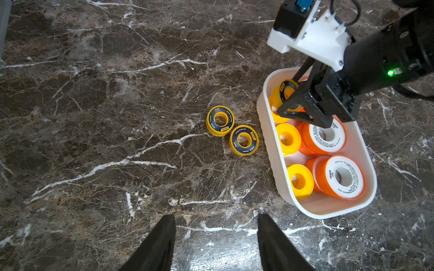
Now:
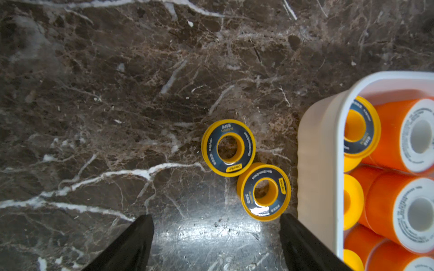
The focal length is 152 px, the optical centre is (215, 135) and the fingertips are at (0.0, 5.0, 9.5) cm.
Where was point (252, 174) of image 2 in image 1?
[235, 131]
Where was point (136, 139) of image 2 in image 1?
[172, 124]
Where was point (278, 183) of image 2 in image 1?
[250, 135]
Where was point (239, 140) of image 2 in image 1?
[225, 115]
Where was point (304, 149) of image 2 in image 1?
[260, 116]
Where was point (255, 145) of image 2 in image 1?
[234, 117]
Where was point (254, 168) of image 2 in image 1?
[235, 127]
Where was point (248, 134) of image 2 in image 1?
[229, 111]
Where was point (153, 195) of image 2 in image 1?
[184, 152]
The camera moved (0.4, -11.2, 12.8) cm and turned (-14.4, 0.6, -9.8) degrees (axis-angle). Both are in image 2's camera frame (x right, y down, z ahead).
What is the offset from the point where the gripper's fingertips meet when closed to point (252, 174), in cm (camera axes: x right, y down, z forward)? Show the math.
In image 1: (235, 131)
Lens distortion: small
Without the rotation = (235, 131) rotated by (14.4, -0.6, 9.8) degrees = (238, 95)
Shift in y = 95 - 174 = -79 px
Pixels from centre = 95 - 135 = -40 px
Depth = (focal length * move down - pixels from centre * move ahead) / shift = (152 * (-11.2) - (-40) * 12.8) / (-79) = (-1702.4 - (-512)) / (-79) = -1190.4 / (-79) = 15.1 cm
Right of the camera: about 3.7 cm
Down from the camera: about 3.6 cm
From the fingertips = (right, down, depth) - fingertips = (3.7, 3.6, 15.1) - (0.0, 5.0, 9.5) = (3.7, -1.4, 5.6) cm
If I closed now, would that point be between the fingertips? no
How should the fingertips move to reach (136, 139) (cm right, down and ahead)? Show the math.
In image 1: (172, 124)
Lens distortion: small
Without the rotation = (172, 124) rotated by (14.4, -0.6, 9.8) degrees = (174, 76)
Shift in y = 76 - 139 = -63 px
Pixels from centre = 76 - 135 = -59 px
Depth = (focal length * move down - pixels from centre * move ahead) / shift = (152 * (-11.2) - (-59) * 12.8) / (-63) = (-1702.4 - (-755.2)) / (-63) = -947.2 / (-63) = 15.0 cm
Right of the camera = (x - centre x) * depth / focal length = (136 - 215) * 15.0 / 152 = -7.8 cm
Down from the camera = (y - centre y) * depth / focal length = (139 - 135) * 15.0 / 152 = 0.4 cm
From the fingertips = (right, down, depth) - fingertips = (-7.8, 0.4, 15.0) - (0.0, 5.0, 9.5) = (-7.8, -4.6, 5.5) cm
If I closed now, would that point be between the fingertips? no
